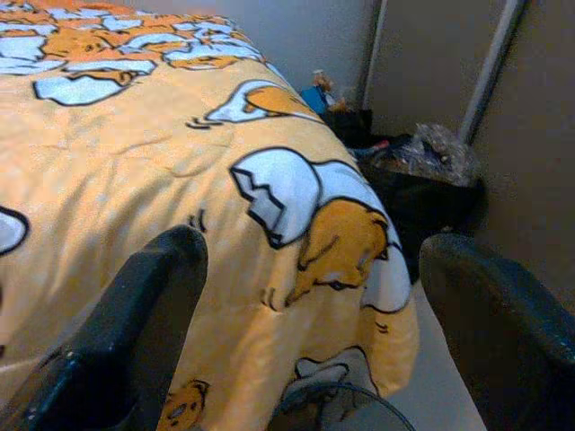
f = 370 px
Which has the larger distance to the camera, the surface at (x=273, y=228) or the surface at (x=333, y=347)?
The surface at (x=333, y=347), I'd say.
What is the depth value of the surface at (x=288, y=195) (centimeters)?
Looks like 38.2 cm.
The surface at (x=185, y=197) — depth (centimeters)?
Approximately 36.1 cm.
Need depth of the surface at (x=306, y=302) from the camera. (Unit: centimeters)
The surface at (x=306, y=302) sits about 43.4 cm away.
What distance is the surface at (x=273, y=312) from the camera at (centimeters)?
Roughly 40.9 cm.
